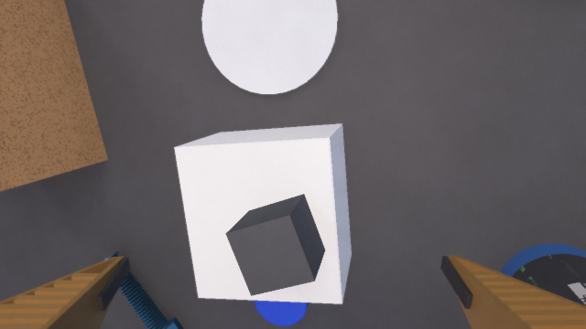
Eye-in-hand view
### What's the straight distance from the box at (260,181) over to the bolt at (145,304), in cm? Leave out the unit.
17.1

### Please determine whether the bolt at (145,304) is closer to the camera than the box at (260,181).
No

### depth from camera for the coaster at (269,40)
Give it in cm. Leave out the unit.
24.4

